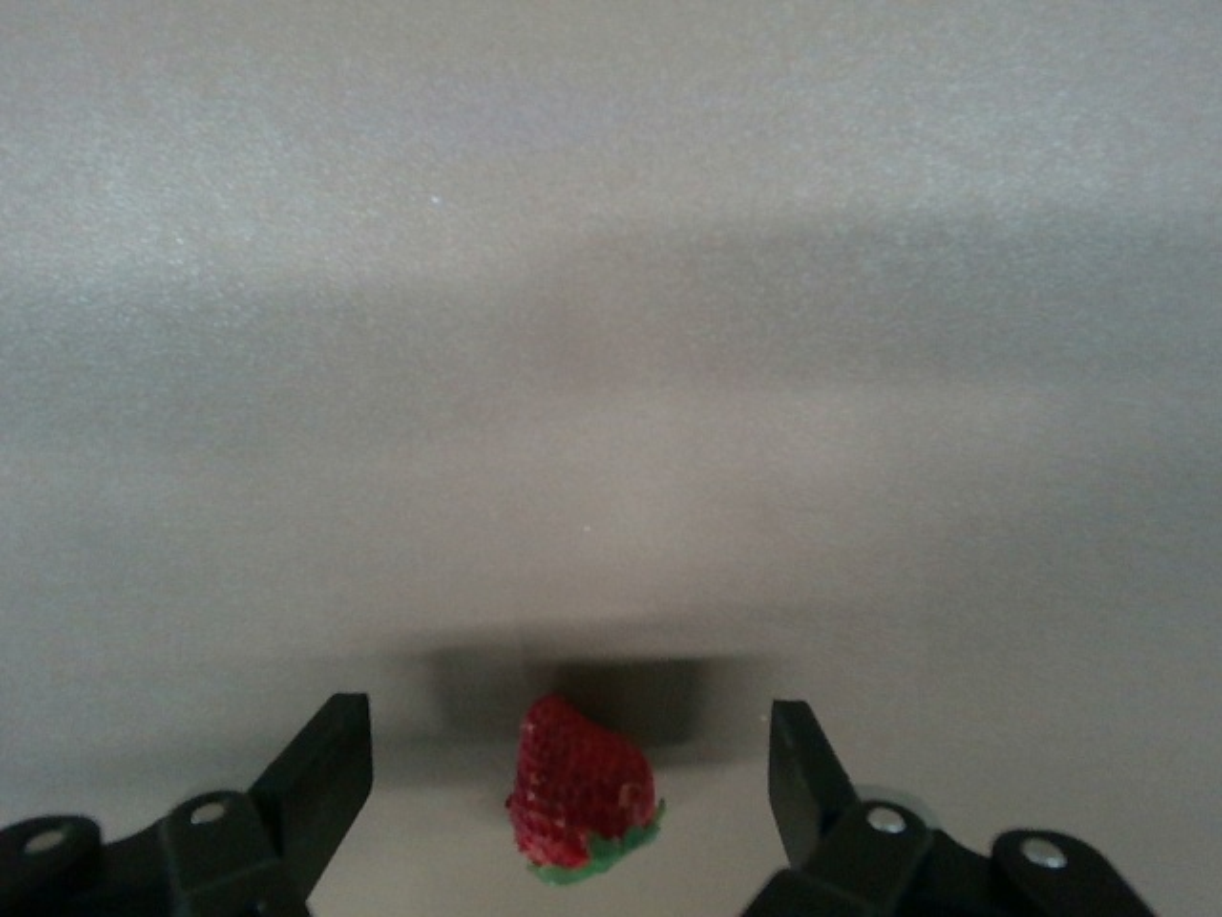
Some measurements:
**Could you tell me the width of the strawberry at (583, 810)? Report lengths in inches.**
1.2

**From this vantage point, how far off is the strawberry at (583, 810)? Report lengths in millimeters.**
145

